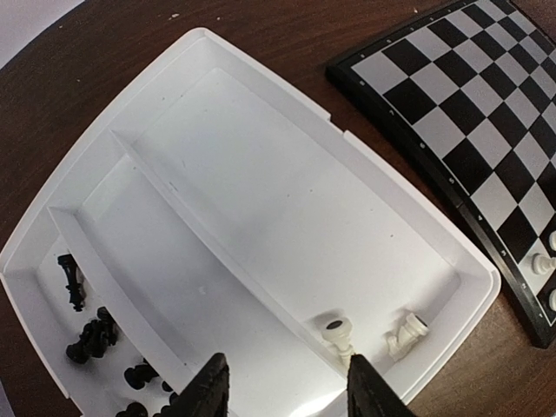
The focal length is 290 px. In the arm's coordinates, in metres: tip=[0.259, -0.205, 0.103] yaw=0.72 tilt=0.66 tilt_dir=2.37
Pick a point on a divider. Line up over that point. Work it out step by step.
Divider: at (151, 347)
Where the gripper would land: (297, 331)
Gap right in the picture ≈ -0.094 m
Gap up in the picture ≈ -0.015 m
Picture right, in the arm's axes = (cos(yaw), sin(yaw)) = (cos(0.72), sin(0.72)) = (0.752, 0.659)
Picture up, in the arm's axes = (-sin(yaw), cos(yaw)) = (-0.659, 0.752)
Move = gap right * picture right + gap up * picture up = -0.094 * (0.752, 0.659) + (-0.015) * (-0.659, 0.752) = (-0.061, -0.073) m
New position = tip + move = (0.259, -0.205) + (-0.061, -0.073) = (0.198, -0.278) m
Distance to move = sqrt((-0.061)^2 + (-0.073)^2) = 0.095 m
Lined up to begin with (within 0.02 m)? 0.095 >= 0.02, so no
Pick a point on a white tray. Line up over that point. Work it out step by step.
White tray: at (219, 215)
Where the gripper would land: (297, 331)
Gap right in the picture ≈ -0.053 m
Gap up in the picture ≈ 0.077 m
Picture right, in the arm's axes = (cos(yaw), sin(yaw)) = (cos(0.72), sin(0.72)) = (0.752, 0.659)
Picture up, in the arm's axes = (-sin(yaw), cos(yaw)) = (-0.659, 0.752)
Move = gap right * picture right + gap up * picture up = -0.053 * (0.752, 0.659) + 0.077 * (-0.659, 0.752) = (-0.091, 0.023) m
New position = tip + move = (0.259, -0.205) + (-0.091, 0.023) = (0.168, -0.182) m
Distance to move = sqrt((-0.091)^2 + 0.023^2) = 0.094 m
Lined up to begin with (within 0.02 m)? 0.094 >= 0.02, so no
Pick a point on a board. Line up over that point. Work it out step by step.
Board: at (456, 84)
Where the gripper would land: (297, 331)
Gap right in the picture ≈ 0.131 m
Gap up in the picture ≈ 0.179 m
Picture right, in the arm's axes = (cos(yaw), sin(yaw)) = (cos(0.72), sin(0.72)) = (0.752, 0.659)
Picture up, in the arm's axes = (-sin(yaw), cos(yaw)) = (-0.659, 0.752)
Move = gap right * picture right + gap up * picture up = 0.131 * (0.752, 0.659) + 0.179 * (-0.659, 0.752) = (-0.019, 0.221) m
New position = tip + move = (0.259, -0.205) + (-0.019, 0.221) = (0.240, 0.016) m
Distance to move = sqrt((-0.019)^2 + 0.221^2) = 0.222 m
Lined up to begin with (within 0.02 m)? 0.222 >= 0.02, so no
